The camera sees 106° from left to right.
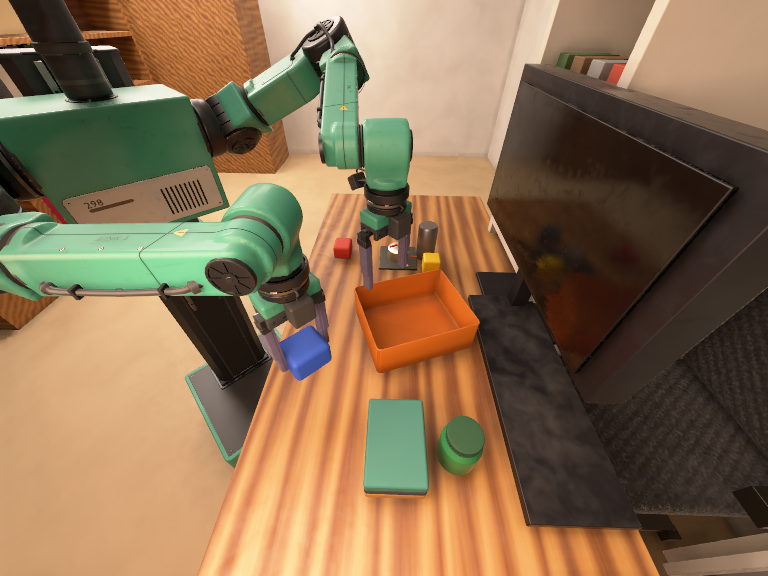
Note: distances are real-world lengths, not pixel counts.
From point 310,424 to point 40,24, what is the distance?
2.371 feet

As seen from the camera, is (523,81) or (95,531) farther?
(95,531)

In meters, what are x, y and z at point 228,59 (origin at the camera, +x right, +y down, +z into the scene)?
(-1.394, -2.049, 2.604)

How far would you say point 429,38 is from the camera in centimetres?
299.3

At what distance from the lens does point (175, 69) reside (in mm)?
2665

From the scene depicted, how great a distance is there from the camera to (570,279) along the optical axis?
49.4 cm

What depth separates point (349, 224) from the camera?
3.629 ft

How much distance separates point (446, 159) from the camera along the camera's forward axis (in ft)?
12.125

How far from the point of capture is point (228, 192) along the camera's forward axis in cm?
294.6

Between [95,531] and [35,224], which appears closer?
[35,224]

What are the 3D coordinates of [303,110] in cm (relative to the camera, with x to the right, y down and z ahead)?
(-96.1, -211.9, 346.7)

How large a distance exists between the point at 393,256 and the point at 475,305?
0.292 meters

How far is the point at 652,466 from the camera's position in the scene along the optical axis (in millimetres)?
722

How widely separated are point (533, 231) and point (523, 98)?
335mm

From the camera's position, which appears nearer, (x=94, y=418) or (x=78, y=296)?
(x=78, y=296)

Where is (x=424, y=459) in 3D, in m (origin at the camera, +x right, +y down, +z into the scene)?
(0.064, 0.273, 0.462)

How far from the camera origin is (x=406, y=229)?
18.24 inches

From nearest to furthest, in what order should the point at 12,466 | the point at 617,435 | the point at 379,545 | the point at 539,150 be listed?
1. the point at 379,545
2. the point at 539,150
3. the point at 617,435
4. the point at 12,466

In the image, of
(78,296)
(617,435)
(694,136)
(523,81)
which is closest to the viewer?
(78,296)

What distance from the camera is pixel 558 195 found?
536 millimetres

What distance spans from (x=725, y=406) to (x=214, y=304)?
60.79 inches

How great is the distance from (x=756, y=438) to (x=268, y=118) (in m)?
1.410

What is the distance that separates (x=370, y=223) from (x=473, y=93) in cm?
370.4
